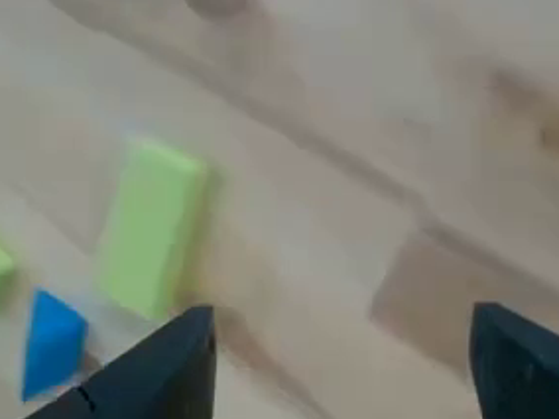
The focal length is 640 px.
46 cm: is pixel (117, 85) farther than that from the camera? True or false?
False.
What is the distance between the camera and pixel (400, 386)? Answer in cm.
21 cm.
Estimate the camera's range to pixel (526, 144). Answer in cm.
18 cm.
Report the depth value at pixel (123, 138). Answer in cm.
25 cm.
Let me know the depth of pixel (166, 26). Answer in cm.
23 cm.
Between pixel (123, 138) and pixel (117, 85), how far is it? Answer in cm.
2 cm.
